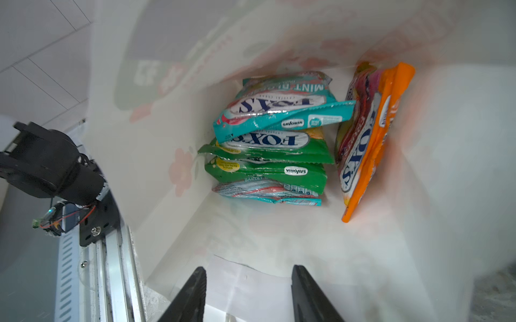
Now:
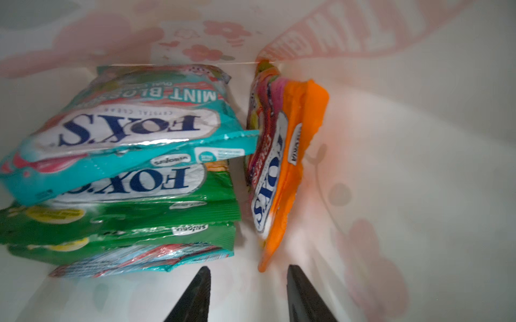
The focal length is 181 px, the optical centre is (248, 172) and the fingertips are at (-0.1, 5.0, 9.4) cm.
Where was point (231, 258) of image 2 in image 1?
[318, 208]
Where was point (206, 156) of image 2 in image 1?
[315, 121]
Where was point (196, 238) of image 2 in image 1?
[297, 181]
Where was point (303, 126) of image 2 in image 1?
[392, 96]
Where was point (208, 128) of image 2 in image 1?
[318, 103]
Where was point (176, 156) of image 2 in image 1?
[296, 120]
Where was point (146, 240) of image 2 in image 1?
[268, 173]
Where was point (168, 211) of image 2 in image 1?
[283, 157]
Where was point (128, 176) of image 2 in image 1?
[261, 137]
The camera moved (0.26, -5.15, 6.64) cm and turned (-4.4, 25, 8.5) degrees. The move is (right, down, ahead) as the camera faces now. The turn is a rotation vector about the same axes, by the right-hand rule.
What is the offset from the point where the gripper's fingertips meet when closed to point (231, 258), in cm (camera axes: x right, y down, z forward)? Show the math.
In image 1: (318, 208)
Lens distortion: small
With the camera's turn undone = (318, 208) rotated by (4.4, -25, -8.5) degrees = (239, 187)
Parallax in y = 187 − 258 = -71 px
Pixels from centre = 187 − 172 = 15 px
Depth = (focal length × move down − pixels from centre × move ahead) ÷ parallax = (181 × (-5.15) − 15 × 6.64) ÷ (-71) = (-932.15 − 99.6) ÷ (-71) = -1031.75 ÷ (-71) = 14.5 cm
Right of the camera ≈ -1.3 cm
Down from the camera ≈ 6.4 cm
Offset = (right, down, depth) − fingertips = (-1.3, 6.4, 14.5) − (-0.1, 5.0, 9.4) = (-1.2, 1.4, 5.1) cm
Between the fingers? no
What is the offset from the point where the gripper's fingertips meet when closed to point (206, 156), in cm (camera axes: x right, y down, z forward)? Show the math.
In image 1: (315, 121)
Lens distortion: small, but non-square pixels can throw off triangulation
Estimated depth ≈ 10.7 cm
Right of the camera = (x − centre x) × depth ÷ focal length = (206 − 248) × 10.7 ÷ 181 = -2.5 cm
Down from the camera = (y − centre y) × depth ÷ focal length = (156 − 172) × 10.7 ÷ 181 = -0.9 cm
Offset = (right, down, depth) − fingertips = (-2.5, -0.9, 10.7) − (-0.1, 5.0, 9.4) = (-2.4, -5.9, 1.3) cm
Between the fingers? no
